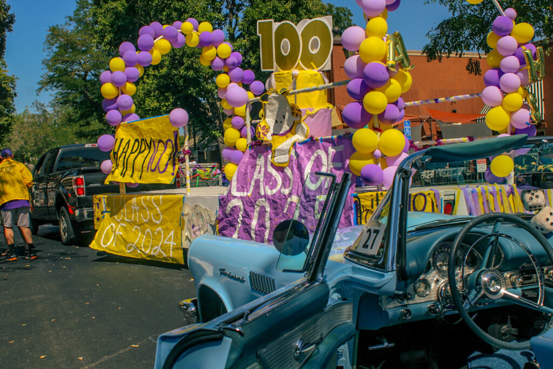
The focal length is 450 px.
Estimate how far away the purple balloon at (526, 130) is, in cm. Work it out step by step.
Edge pixels: (514, 130), (536, 130)
Actual span ≈ 37.0 cm
Apparent span = 536 − 514 = 22 px
Distance from the camera = focal length × actual span / apparent span = 450 × 37.0 / 22 = 756.8 cm
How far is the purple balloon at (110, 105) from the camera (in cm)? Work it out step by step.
Edge pixels: (102, 105), (117, 105)
Actual span ≈ 31.3 cm
Apparent span = 117 − 102 = 15 px
Distance from the camera = focal length × actual span / apparent span = 450 × 31.3 / 15 = 939.0 cm
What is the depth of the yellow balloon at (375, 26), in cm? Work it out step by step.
Edge pixels: (365, 27), (387, 27)
Actual span ≈ 29.4 cm
Apparent span = 387 − 365 = 22 px
Distance from the camera = focal length × actual span / apparent span = 450 × 29.4 / 22 = 601.4 cm
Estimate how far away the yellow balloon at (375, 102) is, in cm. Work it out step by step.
Edge pixels: (362, 102), (387, 102)
Actual span ≈ 32.2 cm
Apparent span = 387 − 362 = 25 px
Distance from the camera = focal length × actual span / apparent span = 450 × 32.2 / 25 = 579.6 cm
